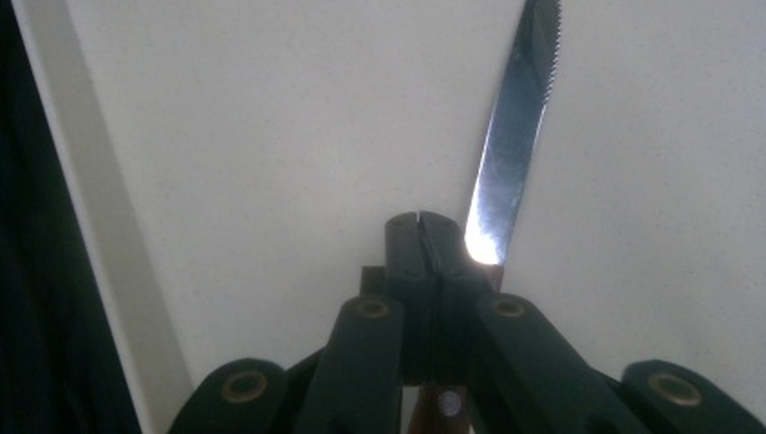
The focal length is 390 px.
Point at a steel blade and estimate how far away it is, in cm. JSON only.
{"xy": [530, 69], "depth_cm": 12.7}
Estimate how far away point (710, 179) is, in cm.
12.0
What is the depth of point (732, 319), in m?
0.113
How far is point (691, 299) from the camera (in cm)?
11.4
